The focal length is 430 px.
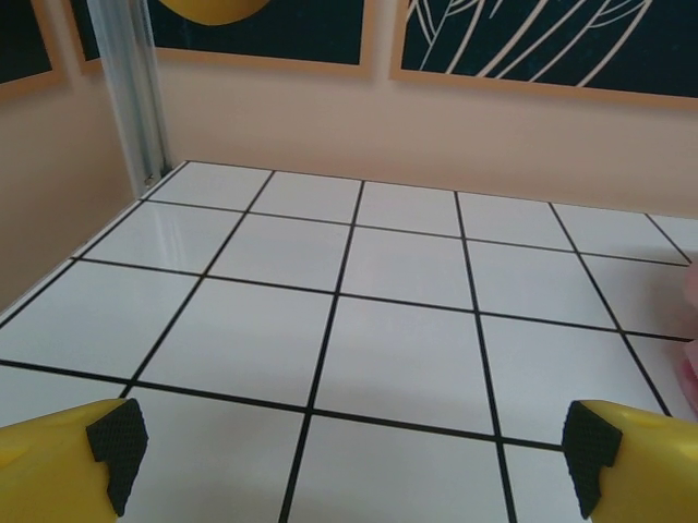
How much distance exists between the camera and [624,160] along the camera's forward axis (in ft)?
1.470

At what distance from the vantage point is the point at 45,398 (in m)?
0.224

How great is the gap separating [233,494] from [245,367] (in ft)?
0.240

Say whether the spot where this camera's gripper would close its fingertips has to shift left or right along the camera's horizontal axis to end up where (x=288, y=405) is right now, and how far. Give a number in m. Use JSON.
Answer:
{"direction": "left", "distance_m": 0.033}

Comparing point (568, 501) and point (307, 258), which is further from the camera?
point (307, 258)

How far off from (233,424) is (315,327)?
8.3 centimetres

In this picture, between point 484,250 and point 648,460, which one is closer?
point 648,460

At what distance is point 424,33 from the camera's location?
0.412 m

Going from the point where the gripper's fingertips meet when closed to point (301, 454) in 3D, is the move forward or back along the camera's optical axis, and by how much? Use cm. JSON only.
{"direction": "forward", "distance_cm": 11.4}

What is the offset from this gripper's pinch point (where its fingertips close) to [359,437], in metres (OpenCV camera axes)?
(0.005, 0.054, 0.124)

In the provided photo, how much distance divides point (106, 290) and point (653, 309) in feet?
1.301

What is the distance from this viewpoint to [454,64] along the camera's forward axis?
422 mm

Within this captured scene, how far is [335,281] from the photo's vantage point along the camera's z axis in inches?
12.70

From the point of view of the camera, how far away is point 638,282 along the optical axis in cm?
34.6

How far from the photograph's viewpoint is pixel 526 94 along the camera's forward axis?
0.427 meters

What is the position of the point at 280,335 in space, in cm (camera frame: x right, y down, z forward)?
(-4.2, 4.5, 27.3)

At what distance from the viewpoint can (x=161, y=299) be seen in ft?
0.964

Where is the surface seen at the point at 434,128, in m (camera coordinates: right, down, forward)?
(0.093, -0.144, 0.455)

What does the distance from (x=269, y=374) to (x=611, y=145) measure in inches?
16.40

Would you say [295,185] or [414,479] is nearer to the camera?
[414,479]

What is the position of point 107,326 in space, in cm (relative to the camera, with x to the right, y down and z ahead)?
(-15.1, 3.9, 26.9)

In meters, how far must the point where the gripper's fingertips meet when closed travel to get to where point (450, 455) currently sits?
0.142

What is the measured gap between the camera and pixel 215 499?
0.617 ft

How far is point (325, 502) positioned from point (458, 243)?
0.250m

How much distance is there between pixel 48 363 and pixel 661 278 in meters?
0.445

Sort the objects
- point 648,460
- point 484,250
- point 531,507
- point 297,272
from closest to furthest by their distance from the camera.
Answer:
point 648,460, point 531,507, point 297,272, point 484,250

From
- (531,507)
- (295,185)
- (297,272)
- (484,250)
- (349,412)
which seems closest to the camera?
(531,507)
